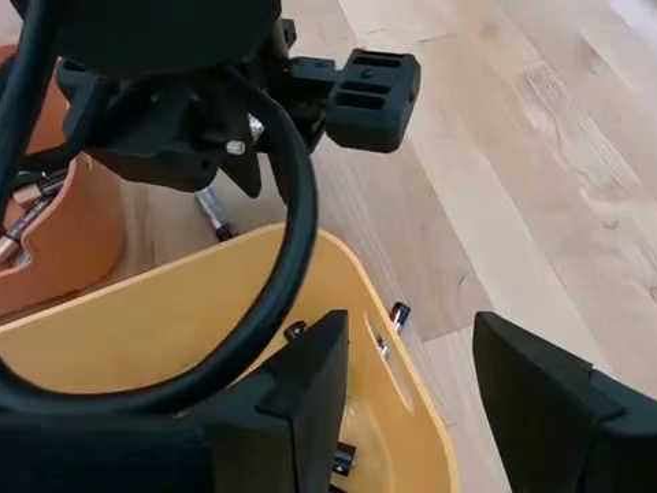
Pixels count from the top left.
**Is the spot at (160, 336) nearer the camera than the spot at (28, 206), or is it the reverse?**
spot at (160, 336)

**Work out which of the spot at (96, 141) and the spot at (175, 280) is closer to the camera.**
spot at (96, 141)

**I want to know how far the spot at (531, 407) is from the camera. [centimetres]**
7.3

**In the actual world, the spot at (175, 280) is how far from the spot at (13, 48), in centimetres?**
19.9

**What's the length of the vector from the spot at (531, 407) to the spot at (160, 336), in centimetres?**
19.4

**What depth would a depth sensor at the camera report for the spot at (58, 185), in centimetres?**
30.7

